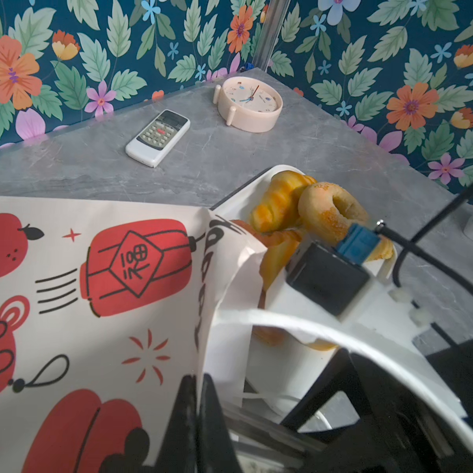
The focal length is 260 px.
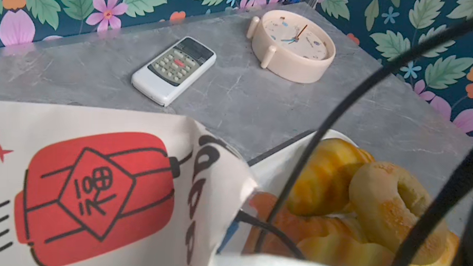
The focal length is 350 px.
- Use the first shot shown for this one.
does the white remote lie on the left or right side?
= left
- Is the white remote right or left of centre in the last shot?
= left
